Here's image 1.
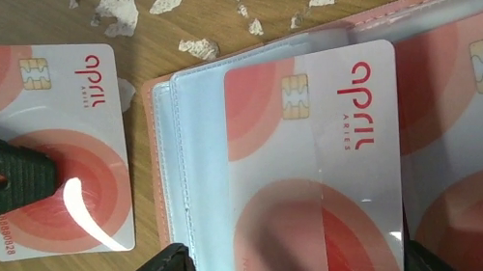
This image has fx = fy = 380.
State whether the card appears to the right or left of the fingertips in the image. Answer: left
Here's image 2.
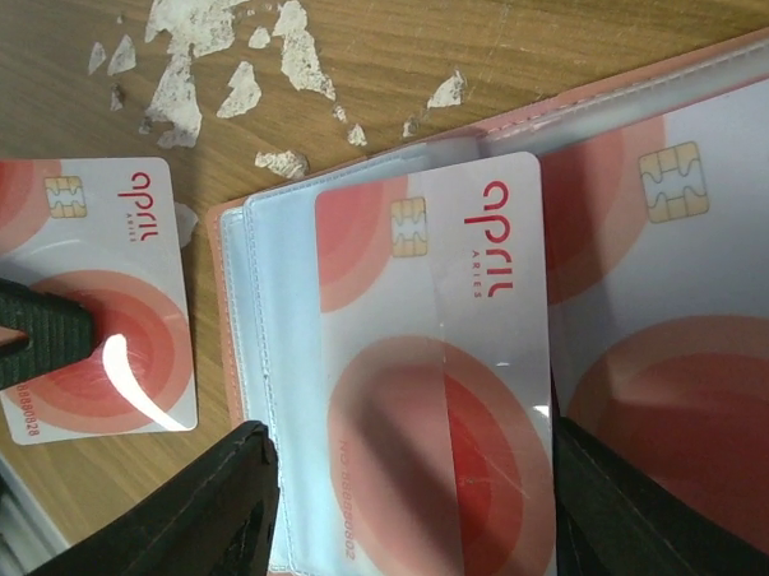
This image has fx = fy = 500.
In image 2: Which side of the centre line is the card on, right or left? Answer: left
